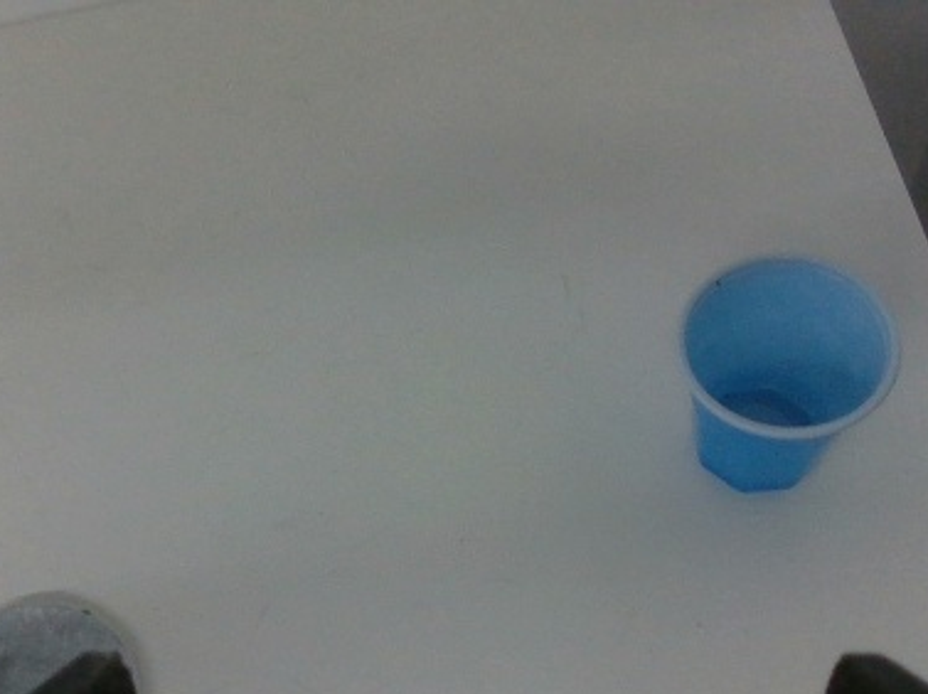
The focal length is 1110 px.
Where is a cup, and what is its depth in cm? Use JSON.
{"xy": [786, 370], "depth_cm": 42.6}
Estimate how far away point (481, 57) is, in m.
0.550
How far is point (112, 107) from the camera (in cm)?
57.0
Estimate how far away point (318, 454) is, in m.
0.462
